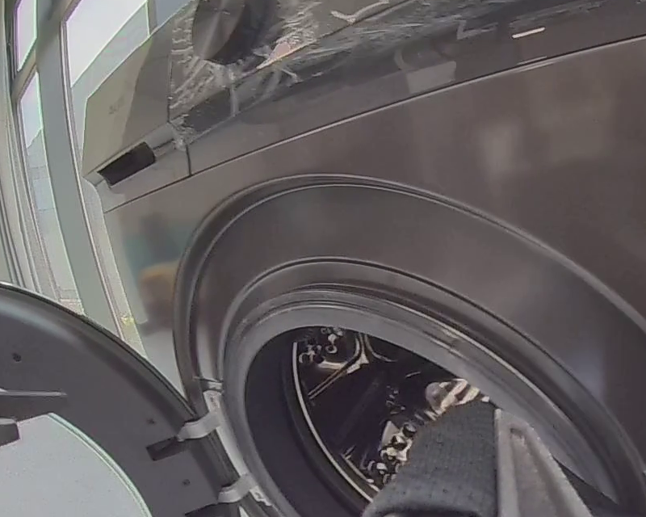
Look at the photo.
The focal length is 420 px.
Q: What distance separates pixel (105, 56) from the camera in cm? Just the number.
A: 193.4
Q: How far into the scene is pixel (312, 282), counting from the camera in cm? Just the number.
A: 26.9
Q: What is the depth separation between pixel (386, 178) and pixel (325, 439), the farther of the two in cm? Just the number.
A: 26.8
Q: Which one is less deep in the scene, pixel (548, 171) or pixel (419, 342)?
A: pixel (548, 171)
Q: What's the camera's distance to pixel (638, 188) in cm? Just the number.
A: 12.3
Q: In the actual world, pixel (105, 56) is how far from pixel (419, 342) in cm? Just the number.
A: 229.2
